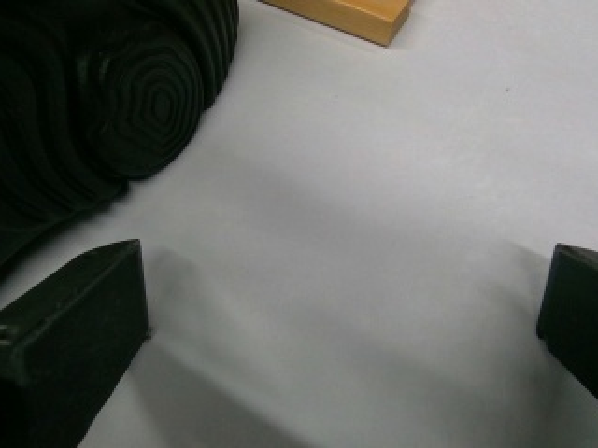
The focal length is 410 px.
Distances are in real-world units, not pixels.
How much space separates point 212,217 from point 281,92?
0.049m

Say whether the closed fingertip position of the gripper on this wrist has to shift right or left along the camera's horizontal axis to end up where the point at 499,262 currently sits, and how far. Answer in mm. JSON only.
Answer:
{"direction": "right", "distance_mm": 44}

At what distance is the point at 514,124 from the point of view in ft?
0.413

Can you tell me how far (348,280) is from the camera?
10.5 cm

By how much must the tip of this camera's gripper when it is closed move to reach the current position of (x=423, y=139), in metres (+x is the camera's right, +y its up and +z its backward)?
(0.029, 0.032, -0.012)

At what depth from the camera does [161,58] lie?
4.00 inches

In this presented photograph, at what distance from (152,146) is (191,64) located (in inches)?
1.00

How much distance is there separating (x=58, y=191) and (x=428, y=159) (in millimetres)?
100

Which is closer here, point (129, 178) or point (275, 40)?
point (129, 178)

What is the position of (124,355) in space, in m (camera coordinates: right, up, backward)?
(-0.033, -0.025, -0.076)

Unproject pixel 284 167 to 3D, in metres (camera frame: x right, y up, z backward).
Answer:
(-0.004, 0.017, -0.121)

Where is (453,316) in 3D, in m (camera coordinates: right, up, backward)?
(0.038, -0.023, -0.101)

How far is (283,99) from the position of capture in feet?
0.433

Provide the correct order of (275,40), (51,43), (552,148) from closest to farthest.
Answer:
(51,43), (552,148), (275,40)

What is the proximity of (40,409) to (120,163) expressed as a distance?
68 millimetres

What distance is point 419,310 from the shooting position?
10.2 centimetres

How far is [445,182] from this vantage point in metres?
0.117

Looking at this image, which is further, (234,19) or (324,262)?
(234,19)

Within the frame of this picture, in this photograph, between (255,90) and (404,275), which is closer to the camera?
(404,275)

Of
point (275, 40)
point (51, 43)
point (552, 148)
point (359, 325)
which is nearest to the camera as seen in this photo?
point (51, 43)

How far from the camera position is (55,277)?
0.221 feet

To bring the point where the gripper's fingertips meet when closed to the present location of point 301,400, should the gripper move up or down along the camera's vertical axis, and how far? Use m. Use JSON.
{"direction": "down", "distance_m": 0.034}

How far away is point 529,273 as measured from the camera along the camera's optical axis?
105 mm

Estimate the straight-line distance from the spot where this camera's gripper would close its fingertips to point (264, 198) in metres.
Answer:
0.024

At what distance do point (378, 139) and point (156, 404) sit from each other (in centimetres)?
9.4

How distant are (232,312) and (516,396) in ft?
0.229

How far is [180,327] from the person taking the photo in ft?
0.332
